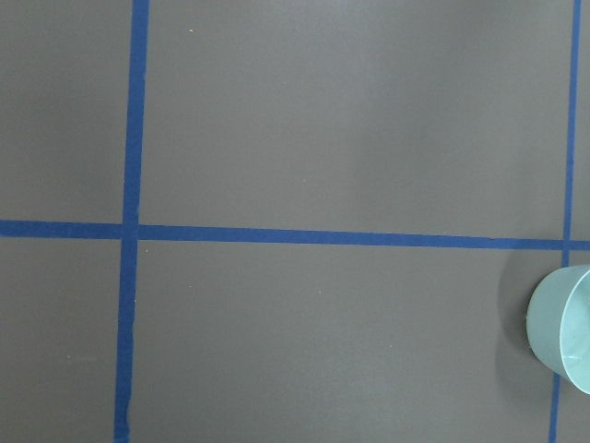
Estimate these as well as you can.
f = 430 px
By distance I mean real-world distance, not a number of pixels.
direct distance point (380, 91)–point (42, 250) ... 10.4 in
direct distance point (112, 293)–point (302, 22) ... 9.2 in
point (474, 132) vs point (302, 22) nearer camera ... point (302, 22)
